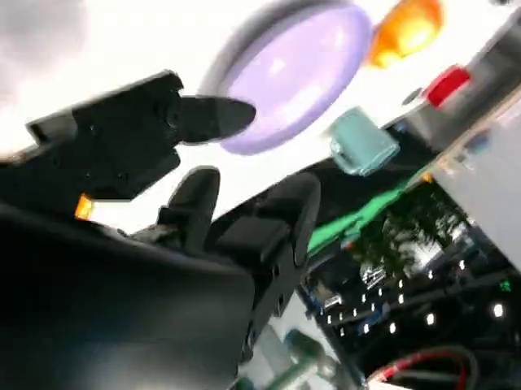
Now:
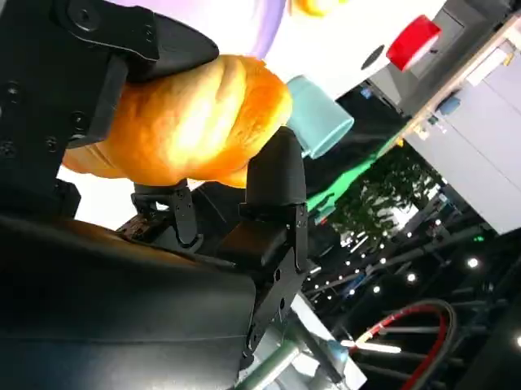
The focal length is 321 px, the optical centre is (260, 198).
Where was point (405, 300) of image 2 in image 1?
[422, 344]
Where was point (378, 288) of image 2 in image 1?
[394, 328]
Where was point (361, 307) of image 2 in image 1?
[374, 346]
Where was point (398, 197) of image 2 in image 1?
[420, 234]
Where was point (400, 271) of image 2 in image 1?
[418, 312]
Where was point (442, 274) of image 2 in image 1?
[464, 319]
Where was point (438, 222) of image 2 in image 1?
[461, 263]
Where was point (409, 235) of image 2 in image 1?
[429, 275]
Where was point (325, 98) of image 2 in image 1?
[371, 126]
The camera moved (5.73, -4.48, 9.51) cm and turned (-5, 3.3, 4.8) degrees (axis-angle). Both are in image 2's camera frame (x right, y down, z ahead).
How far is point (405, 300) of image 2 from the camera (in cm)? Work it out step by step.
Match in image 1: (422, 344)
Lens distortion: small
With the camera's turn undone = (422, 344) rotated by (5, -3.3, -4.8) degrees = (404, 296)
Disparity in y = 296 − 300 = -4 px, too small to triangulate
Depth by eye ≈ 527.1 cm
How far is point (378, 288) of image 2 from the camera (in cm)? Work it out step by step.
Match in image 1: (394, 328)
Lens distortion: small
With the camera's turn undone = (394, 328) rotated by (5, -3.3, -4.8) degrees = (378, 284)
Disparity in y = 284 − 288 = -4 px, too small to triangulate
Depth by eye ≈ 545.6 cm
